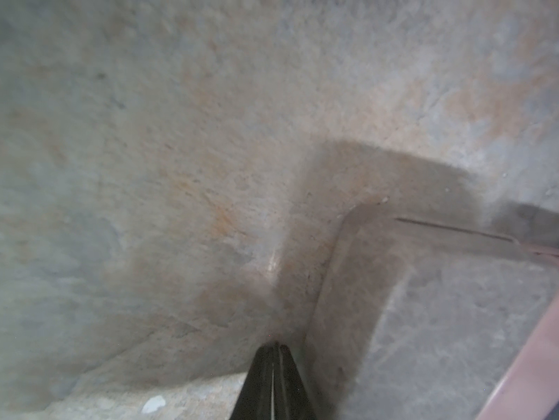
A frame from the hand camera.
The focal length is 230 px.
From where this photo was taken, how far away is the spot at pixel (110, 322)? Tell me briefly. -> Roughly 6.9 cm from the viewpoint.
How much distance separates the camera from the spot at pixel (363, 193)? Tell me briefly. -> It's about 7.9 cm away.
Is the gap between the camera and the spot at pixel (266, 309) smaller than 3.6 cm? Write 1 for yes and 0 for no. -> 0
From the camera, how far is the spot at pixel (336, 197)? Tell me briefly. -> About 7.7 cm.
Compute the depth of the spot at pixel (199, 257) in camera coordinates. Tell me briefly. -> Looks like 7.0 cm.
Which is the more distant of the spot at pixel (239, 132) and the spot at pixel (502, 103)? Tell me briefly. -> Probably the spot at pixel (502, 103).
